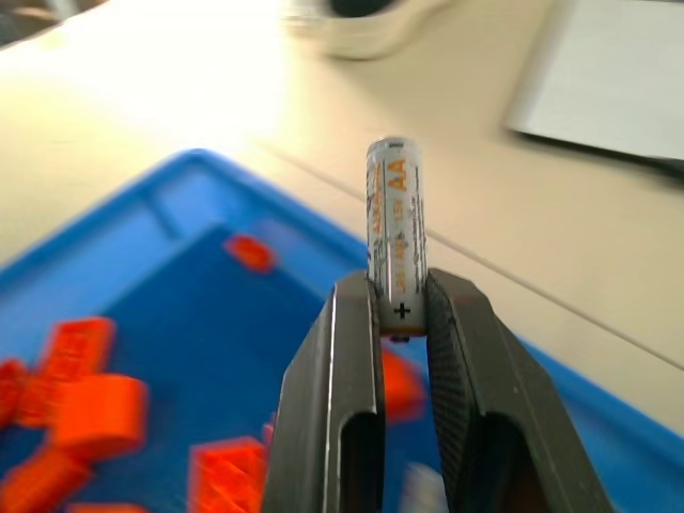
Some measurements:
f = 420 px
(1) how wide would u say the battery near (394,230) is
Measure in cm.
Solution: 1.4 cm
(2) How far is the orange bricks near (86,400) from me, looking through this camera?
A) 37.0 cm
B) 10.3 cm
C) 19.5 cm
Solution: C)
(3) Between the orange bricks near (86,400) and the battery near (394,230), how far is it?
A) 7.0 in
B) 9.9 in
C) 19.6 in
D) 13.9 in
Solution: A)
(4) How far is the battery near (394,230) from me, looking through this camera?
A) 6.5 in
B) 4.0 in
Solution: B)
